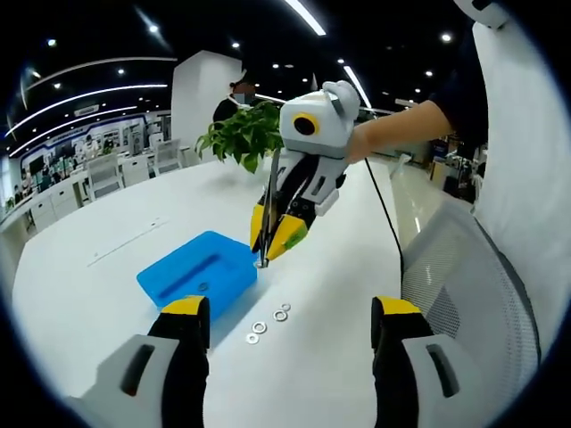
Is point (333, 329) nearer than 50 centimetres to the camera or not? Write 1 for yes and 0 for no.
1
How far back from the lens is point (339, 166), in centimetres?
approx. 19.4 centimetres
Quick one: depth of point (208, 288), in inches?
approx. 10.3 inches
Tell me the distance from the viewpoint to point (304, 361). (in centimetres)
approx. 17.1 centimetres
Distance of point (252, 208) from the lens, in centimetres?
approx. 55.2 centimetres
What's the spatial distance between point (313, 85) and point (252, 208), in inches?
approx. 72.4 inches
